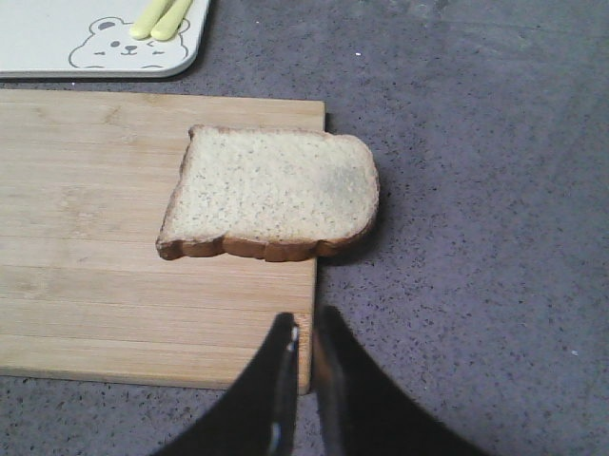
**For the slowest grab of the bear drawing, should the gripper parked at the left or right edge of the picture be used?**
Right

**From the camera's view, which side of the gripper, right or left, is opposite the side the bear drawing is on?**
Right

